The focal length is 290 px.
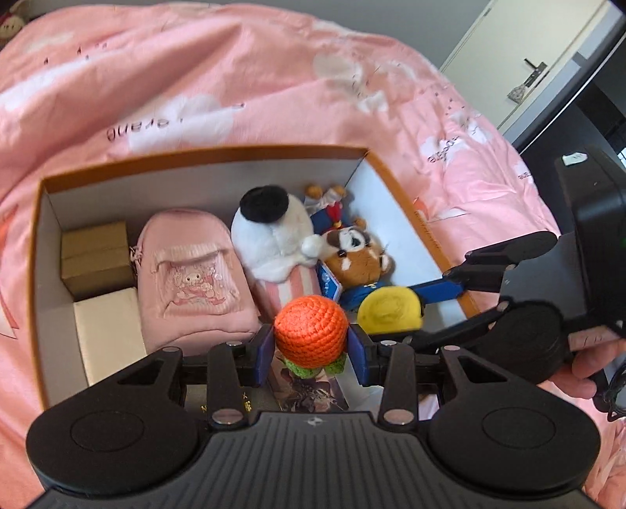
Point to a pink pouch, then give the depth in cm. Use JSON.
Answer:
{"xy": [192, 278], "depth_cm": 20.0}

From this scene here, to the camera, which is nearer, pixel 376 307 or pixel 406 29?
pixel 376 307

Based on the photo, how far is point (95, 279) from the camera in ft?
0.575

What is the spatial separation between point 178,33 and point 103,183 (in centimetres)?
29.0

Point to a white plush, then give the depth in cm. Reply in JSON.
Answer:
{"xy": [273, 234], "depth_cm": 22.0}

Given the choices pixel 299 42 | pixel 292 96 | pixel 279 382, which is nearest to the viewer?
pixel 279 382

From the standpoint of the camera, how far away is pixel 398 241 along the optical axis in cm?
27.5

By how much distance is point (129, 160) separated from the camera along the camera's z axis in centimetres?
16.3

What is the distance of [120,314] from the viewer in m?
0.188

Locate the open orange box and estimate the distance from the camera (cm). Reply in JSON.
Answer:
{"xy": [204, 152], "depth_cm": 19.4}

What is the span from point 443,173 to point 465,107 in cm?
61.8

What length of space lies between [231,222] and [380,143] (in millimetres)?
312

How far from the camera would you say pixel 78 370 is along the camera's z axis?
144 mm

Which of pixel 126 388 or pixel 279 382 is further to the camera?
pixel 279 382

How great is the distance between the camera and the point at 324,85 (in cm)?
37.6

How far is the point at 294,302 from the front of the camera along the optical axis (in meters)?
0.151

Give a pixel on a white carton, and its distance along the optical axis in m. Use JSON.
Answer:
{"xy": [105, 333], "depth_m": 0.176}

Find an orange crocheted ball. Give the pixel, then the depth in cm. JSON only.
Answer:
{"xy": [310, 328], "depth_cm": 13.7}

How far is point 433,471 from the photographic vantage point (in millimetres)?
42

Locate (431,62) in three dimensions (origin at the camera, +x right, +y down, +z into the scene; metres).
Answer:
(0.996, -1.672, 1.882)

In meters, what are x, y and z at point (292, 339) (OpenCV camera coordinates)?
(-0.010, 0.038, 0.137)

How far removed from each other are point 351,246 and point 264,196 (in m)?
0.094

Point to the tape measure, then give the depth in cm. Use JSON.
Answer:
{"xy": [391, 311], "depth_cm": 21.1}
